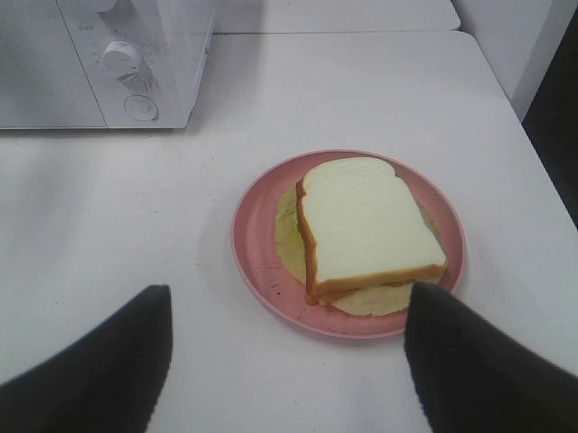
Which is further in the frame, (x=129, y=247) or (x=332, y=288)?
(x=129, y=247)

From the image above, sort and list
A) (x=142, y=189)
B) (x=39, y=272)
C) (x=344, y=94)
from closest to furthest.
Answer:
(x=39, y=272) → (x=142, y=189) → (x=344, y=94)

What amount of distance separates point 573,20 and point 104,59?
50.5 cm

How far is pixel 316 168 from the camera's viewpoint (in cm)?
42.4

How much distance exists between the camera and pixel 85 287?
403 millimetres

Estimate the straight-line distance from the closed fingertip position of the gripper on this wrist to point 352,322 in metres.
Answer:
0.26

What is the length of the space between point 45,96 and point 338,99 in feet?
1.13

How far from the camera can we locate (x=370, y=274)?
0.35m

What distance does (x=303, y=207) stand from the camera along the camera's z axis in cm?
39.2

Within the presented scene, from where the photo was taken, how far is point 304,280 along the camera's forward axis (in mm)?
383

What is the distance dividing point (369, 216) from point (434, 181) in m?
0.14

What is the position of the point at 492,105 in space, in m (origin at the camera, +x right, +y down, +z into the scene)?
(0.258, -0.118, 0.574)

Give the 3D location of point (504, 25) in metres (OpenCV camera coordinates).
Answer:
(0.286, -0.229, 0.603)

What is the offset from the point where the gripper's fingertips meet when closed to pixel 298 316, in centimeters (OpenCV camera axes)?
(0.8, 6.6, 25.2)

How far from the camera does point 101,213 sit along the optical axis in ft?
1.52

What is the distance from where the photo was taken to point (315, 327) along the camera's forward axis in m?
0.36

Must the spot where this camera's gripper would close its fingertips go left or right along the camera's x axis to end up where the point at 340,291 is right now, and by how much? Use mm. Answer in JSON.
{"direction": "right", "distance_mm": 42}

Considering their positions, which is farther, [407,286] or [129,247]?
[129,247]

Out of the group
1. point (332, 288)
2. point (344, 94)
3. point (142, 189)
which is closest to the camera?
point (332, 288)

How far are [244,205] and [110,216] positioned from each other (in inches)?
5.54

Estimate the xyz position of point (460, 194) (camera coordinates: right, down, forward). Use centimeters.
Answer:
(17.9, -0.4, 47.1)

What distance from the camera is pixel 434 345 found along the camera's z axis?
0.336ft

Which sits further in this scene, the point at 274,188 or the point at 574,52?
the point at 574,52

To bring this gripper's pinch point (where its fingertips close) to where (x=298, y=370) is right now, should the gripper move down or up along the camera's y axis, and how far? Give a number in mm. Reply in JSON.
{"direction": "down", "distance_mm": 101}

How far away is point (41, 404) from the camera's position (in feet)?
0.22

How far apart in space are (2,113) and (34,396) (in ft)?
1.79

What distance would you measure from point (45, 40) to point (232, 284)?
0.30 meters
